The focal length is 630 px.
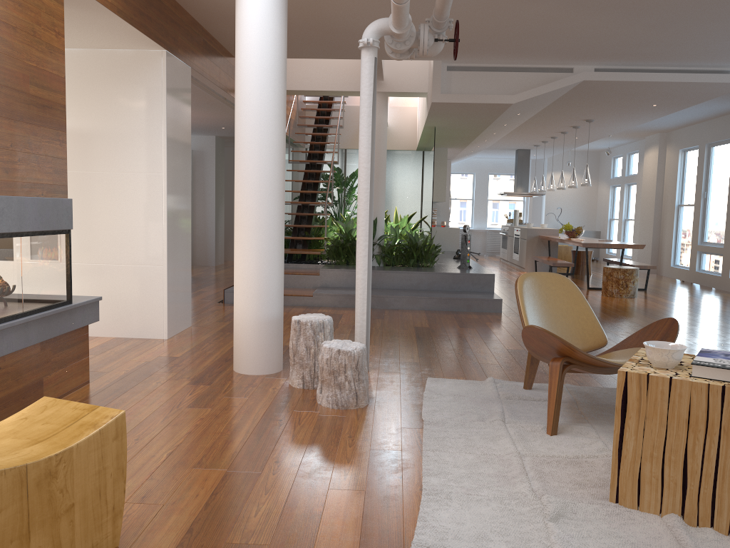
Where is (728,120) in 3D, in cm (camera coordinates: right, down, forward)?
(563, -237, 980)

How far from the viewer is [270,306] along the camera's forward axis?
13.4 ft

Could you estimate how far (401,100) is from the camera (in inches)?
482

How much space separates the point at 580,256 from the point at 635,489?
391 inches

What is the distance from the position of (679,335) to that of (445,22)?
3.65 metres

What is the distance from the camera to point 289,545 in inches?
79.8

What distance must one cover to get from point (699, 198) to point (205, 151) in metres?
8.59

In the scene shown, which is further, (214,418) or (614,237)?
(614,237)

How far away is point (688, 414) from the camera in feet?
7.20

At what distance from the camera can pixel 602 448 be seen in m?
2.90

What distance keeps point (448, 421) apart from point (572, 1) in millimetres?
3443

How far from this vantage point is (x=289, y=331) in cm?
558

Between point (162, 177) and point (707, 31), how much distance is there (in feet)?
15.7

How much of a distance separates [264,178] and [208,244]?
7894 millimetres

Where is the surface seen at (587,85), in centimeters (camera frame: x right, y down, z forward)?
(248, -209, 705)

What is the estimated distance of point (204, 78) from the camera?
5918mm

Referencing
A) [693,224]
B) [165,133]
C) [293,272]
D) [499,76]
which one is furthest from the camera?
[693,224]

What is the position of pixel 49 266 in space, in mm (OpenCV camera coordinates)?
(-1661, -39, 3329)

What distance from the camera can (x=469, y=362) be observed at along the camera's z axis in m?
4.58

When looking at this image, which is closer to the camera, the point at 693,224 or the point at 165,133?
the point at 165,133

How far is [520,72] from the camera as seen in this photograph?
6910 mm

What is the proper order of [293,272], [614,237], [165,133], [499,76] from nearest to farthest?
[165,133] < [499,76] < [293,272] < [614,237]

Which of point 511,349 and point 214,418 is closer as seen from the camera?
point 214,418
